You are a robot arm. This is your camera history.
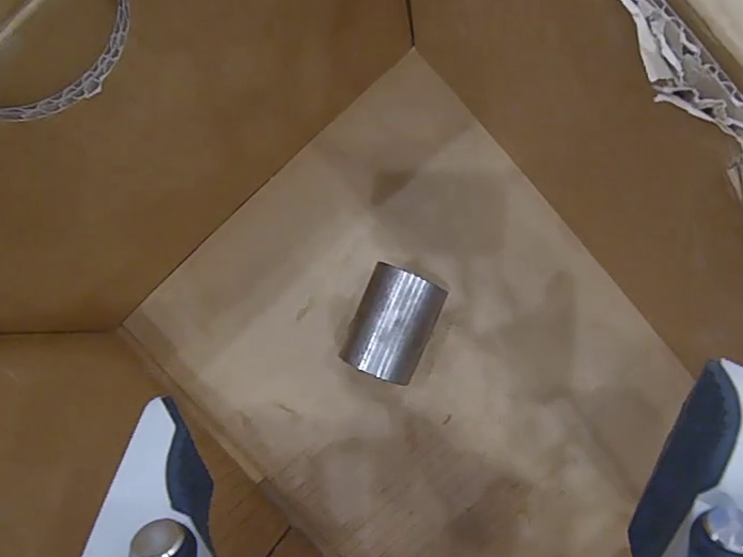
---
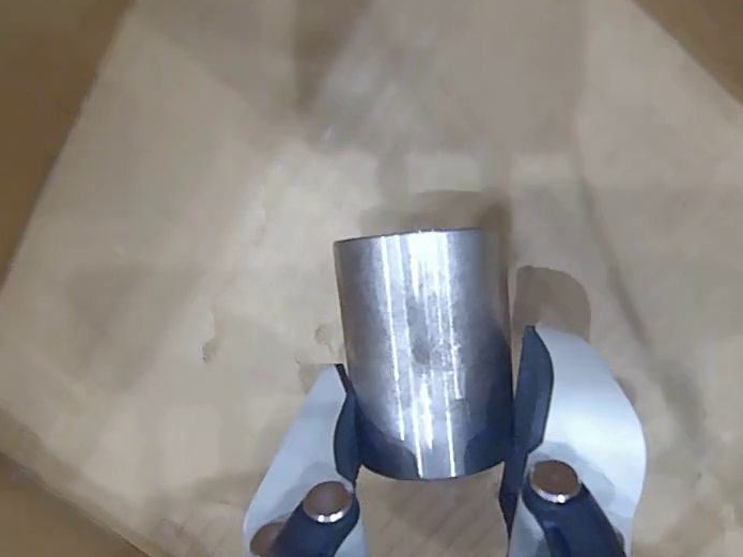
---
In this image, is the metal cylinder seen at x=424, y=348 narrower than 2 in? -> Yes.
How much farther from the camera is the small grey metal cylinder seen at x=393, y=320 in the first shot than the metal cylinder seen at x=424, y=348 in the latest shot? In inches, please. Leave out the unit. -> 5.6
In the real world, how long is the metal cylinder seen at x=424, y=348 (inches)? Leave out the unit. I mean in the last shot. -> 1.9
